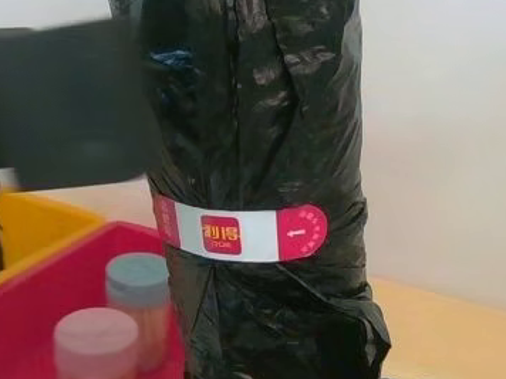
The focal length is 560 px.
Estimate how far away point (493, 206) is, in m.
0.466
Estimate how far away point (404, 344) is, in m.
0.469
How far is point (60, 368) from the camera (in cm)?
33.3
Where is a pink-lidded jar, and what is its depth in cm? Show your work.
Position in the image: (97, 338)
Endpoints: (58, 375), (135, 375)
Apparent span = 135 - 58 = 77 px
Actual span ≈ 4.5 cm
Distance = focal length · actual span / apparent span = 560 · 4.5 / 77 = 32.7 cm
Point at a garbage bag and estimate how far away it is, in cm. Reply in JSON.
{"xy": [279, 369], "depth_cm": 12.4}
